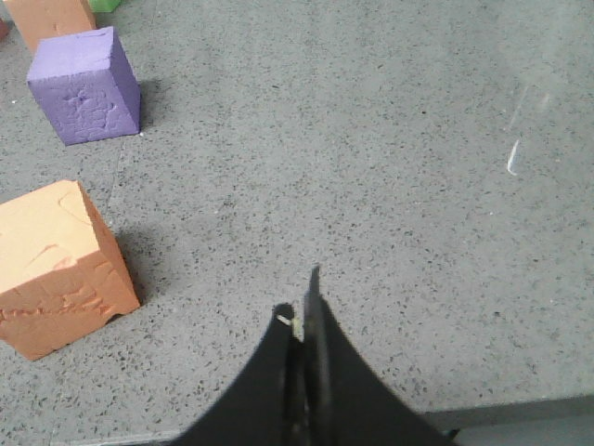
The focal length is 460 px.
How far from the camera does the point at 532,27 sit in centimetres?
42.2

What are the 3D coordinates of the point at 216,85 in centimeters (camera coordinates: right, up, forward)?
(-6.8, 11.2, 40.3)

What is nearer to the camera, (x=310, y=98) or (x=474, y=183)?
(x=474, y=183)

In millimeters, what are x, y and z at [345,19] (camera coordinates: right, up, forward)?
(51, 191, 457)

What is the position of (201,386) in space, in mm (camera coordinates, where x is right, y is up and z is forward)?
(-47, -89, 234)

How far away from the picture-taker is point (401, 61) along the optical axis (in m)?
0.403

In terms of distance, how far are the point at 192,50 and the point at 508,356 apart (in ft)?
1.220

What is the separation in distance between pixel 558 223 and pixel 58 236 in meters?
0.283

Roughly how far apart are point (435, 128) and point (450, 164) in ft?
0.128

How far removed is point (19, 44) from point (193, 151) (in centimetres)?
27.4

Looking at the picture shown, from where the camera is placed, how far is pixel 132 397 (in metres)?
0.234

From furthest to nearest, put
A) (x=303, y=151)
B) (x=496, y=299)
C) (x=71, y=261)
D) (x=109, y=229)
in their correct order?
(x=303, y=151) → (x=109, y=229) → (x=496, y=299) → (x=71, y=261)

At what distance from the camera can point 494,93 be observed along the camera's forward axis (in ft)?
1.201

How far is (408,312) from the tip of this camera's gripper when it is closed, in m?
0.149

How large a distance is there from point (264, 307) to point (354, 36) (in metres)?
0.291

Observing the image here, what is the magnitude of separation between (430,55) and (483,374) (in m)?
0.283

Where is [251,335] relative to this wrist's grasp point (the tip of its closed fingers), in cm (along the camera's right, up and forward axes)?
(-2.6, -3.5, 13.3)

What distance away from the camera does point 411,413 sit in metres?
0.068

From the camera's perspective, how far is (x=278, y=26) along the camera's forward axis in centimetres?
45.9

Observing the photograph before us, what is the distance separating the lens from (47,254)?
221mm

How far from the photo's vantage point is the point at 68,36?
0.353 m

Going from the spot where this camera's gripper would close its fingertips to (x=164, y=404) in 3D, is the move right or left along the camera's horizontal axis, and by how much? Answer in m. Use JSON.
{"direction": "left", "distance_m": 0.068}

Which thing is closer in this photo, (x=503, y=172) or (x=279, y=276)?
(x=279, y=276)

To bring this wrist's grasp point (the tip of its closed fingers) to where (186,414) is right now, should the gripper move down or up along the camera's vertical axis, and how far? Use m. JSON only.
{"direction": "down", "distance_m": 0.067}

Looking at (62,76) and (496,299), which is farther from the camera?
(62,76)

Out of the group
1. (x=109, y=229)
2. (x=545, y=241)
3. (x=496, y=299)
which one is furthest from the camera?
(x=109, y=229)

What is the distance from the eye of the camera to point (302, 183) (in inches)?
12.57
